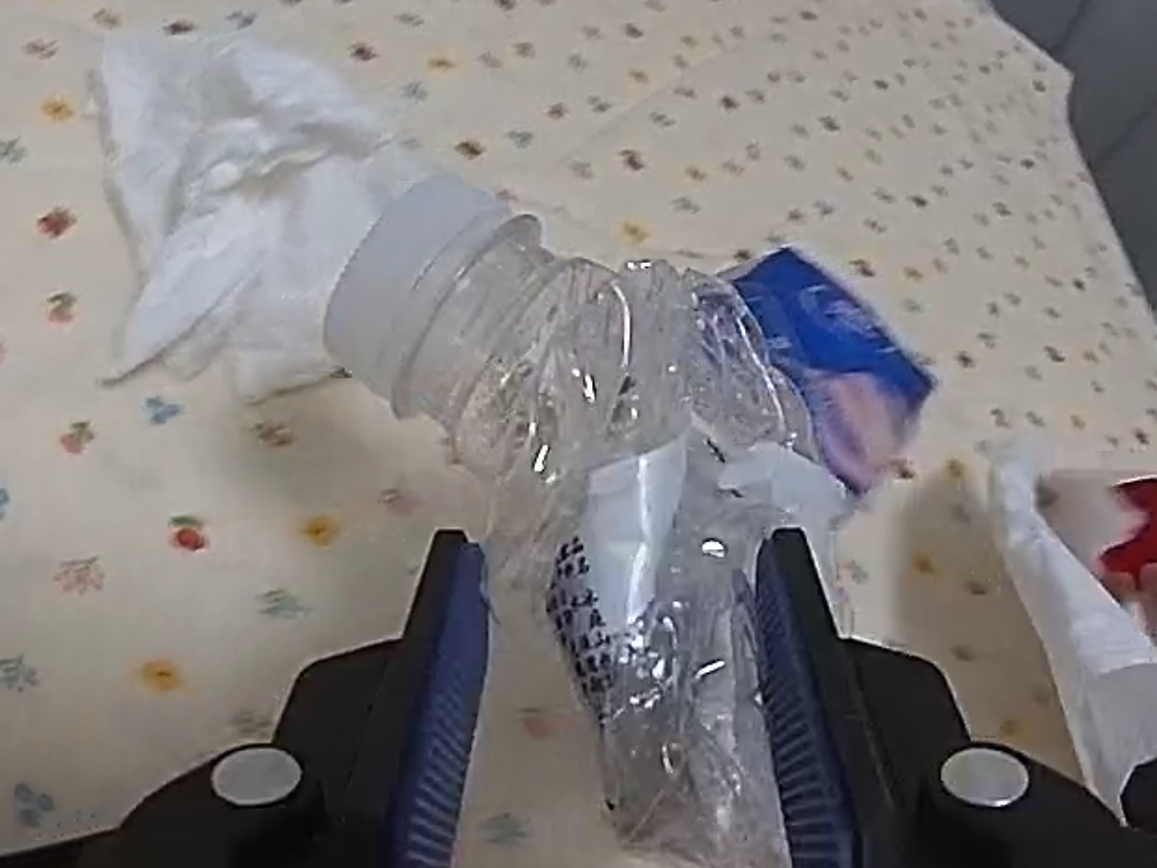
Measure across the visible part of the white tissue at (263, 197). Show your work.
Real size ≈ 7.5 cm
Edges: (261, 41), (267, 393)
Apparent size = √((267 − 261)² + (393 − 41)²) = 352 px
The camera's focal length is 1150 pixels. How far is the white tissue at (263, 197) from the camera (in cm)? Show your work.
Depth = focal length × real size ÷ apparent size = 1150 × 7.5 ÷ 352 = 24.5 cm
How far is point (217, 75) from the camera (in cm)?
23.5
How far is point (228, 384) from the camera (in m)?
0.226
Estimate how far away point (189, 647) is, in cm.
18.2
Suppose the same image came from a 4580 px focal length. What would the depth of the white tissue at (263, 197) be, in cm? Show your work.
Depth = focal length × real size ÷ apparent size = 4580 × 7.5 ÷ 352 = 97.6 cm
